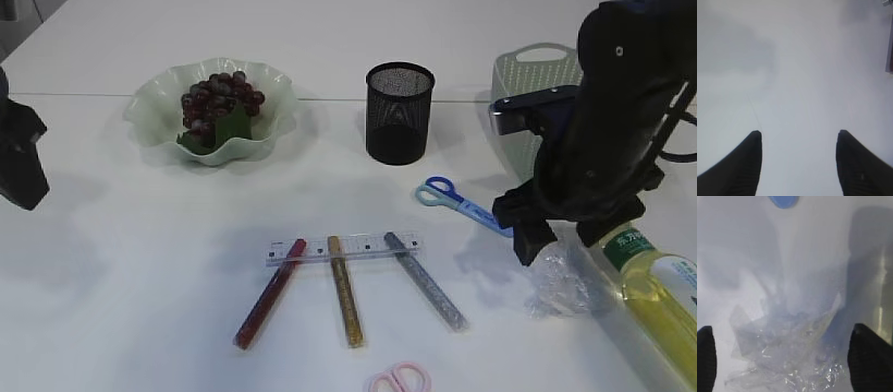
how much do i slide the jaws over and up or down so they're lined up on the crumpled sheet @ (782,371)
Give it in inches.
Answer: right by 0.1 inches and down by 2.5 inches
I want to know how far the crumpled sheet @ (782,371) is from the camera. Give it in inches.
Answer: 7.4 inches
